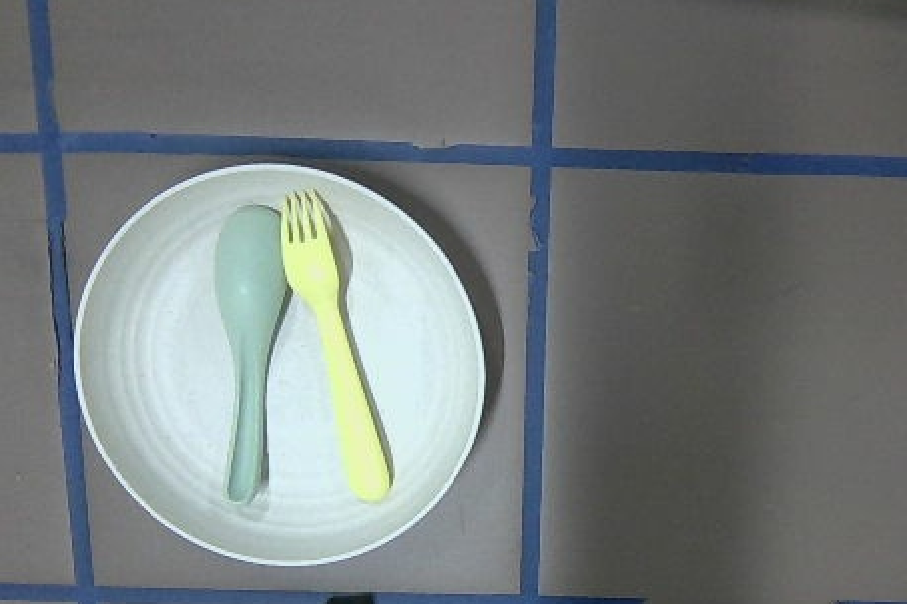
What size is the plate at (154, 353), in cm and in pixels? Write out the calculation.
True size ≈ 19.7 cm
Edge pixels: (76, 364), (483, 364)
Size in the image = 483 − 76 = 407 px
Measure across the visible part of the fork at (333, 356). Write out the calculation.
True size ≈ 15.8 cm
Edge pixels: (294, 195), (368, 501)
Size in the image = √((368 − 294)² + (501 − 195)²) = 315 px
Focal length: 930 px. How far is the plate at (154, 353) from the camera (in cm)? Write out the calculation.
Distance = focal length × true size / size in the image = 930 × 19.7 / 407 = 45.0 cm
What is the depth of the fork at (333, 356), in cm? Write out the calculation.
Distance = focal length × true size / size in the image = 930 × 15.8 / 315 = 46.6 cm
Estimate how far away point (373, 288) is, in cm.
47.2
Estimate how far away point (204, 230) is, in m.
0.458
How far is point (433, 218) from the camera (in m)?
0.467
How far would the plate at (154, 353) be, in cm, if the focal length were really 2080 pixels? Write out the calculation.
Distance = focal length × true size / size in the image = 2080 × 19.7 / 407 = 100.7 cm
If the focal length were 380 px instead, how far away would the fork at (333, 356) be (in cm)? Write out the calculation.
Distance = focal length × true size / size in the image = 380 × 15.8 / 315 = 19.1 cm
